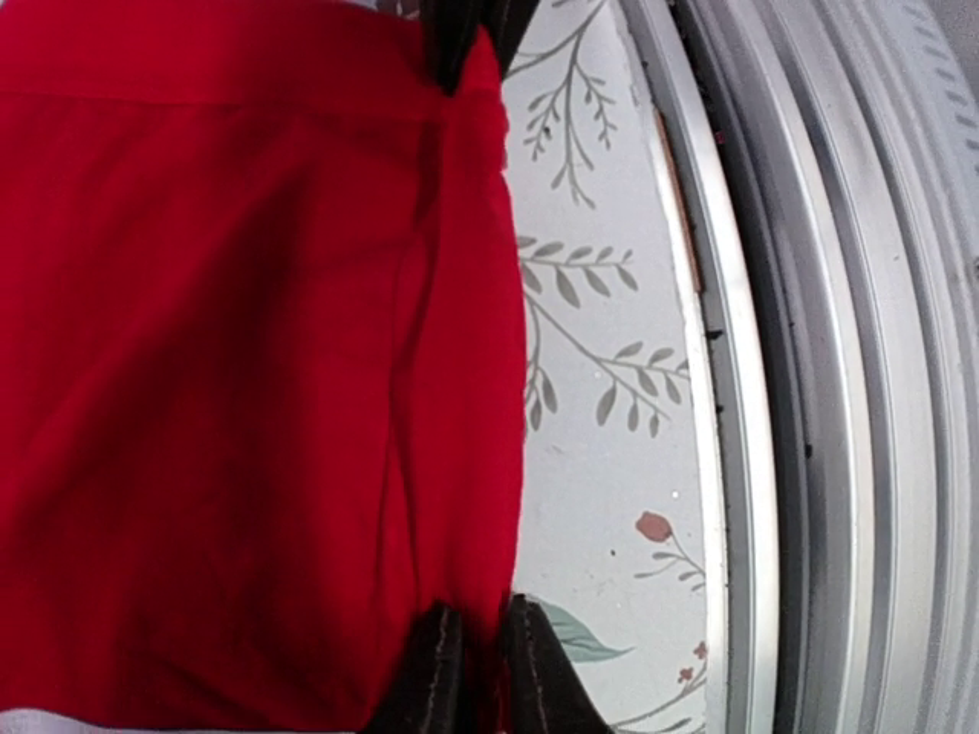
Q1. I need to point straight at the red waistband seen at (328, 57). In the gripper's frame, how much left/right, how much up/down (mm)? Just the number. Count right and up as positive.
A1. -36, 105

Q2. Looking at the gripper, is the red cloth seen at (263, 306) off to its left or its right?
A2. left

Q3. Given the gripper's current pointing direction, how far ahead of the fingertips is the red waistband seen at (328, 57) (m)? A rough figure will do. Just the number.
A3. 0.06

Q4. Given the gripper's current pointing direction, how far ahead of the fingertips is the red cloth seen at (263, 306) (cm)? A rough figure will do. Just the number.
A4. 3

